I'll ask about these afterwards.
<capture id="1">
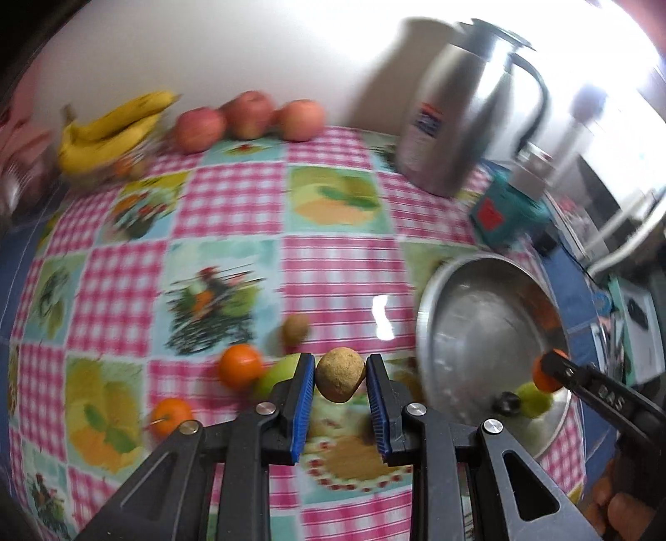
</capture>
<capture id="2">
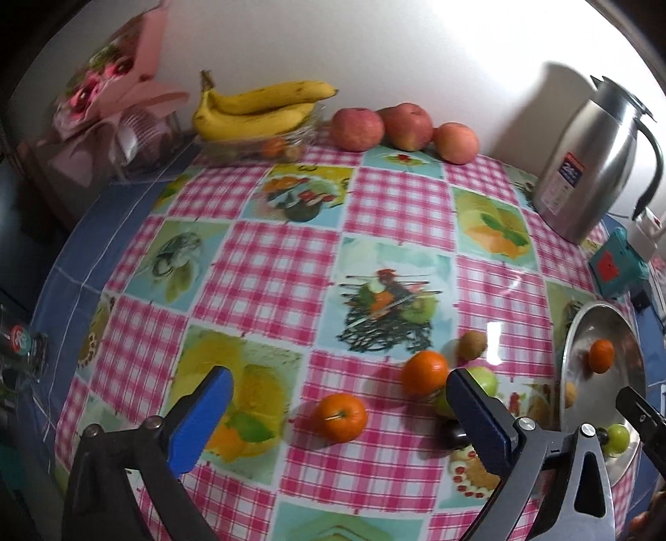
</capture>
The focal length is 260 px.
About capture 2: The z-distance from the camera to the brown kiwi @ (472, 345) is 7 inches.
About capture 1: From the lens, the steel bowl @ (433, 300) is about 8 inches away.
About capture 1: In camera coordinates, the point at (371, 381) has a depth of 4 inches.
